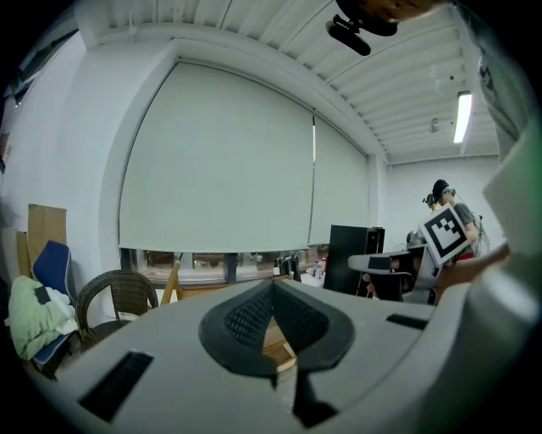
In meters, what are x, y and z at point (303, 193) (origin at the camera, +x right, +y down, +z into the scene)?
(0.358, -0.257, 1.357)

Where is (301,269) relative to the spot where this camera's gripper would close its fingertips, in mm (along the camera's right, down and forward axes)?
(393, 627, 1446)

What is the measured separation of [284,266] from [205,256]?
0.796 metres

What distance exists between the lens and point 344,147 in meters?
1.835

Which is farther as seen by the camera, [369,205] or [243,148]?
[369,205]

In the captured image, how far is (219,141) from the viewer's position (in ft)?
3.003

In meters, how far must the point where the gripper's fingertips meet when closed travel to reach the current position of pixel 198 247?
0.957

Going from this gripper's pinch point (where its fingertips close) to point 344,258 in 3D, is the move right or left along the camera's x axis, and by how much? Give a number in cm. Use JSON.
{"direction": "right", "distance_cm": 66.3}

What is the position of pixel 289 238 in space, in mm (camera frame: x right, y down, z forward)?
(187, 217, 1279)

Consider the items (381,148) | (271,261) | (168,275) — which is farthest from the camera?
(381,148)

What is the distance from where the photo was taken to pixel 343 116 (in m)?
1.544

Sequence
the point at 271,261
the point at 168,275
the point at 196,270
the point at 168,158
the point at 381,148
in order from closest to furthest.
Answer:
the point at 168,158 → the point at 168,275 → the point at 196,270 → the point at 271,261 → the point at 381,148

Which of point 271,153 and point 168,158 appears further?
point 271,153

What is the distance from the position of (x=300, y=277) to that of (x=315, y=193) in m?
0.950

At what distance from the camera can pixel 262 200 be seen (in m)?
1.118

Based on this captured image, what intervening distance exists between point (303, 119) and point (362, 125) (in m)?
1.347

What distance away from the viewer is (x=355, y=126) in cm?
172.4

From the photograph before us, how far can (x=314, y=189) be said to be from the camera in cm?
144.5

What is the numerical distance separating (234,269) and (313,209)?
1064 mm

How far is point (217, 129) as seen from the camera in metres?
0.895

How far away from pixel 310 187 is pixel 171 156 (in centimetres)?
135.8

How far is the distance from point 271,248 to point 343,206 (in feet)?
4.342

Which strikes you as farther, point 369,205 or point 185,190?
point 369,205

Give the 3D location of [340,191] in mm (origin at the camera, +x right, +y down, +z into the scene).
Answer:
(1039, -375, 1741)

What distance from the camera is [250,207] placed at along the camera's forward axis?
106.7cm

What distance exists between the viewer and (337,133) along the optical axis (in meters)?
1.750

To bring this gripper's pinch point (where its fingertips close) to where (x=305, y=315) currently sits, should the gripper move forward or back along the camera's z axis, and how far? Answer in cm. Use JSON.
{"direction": "back", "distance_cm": 3.9}
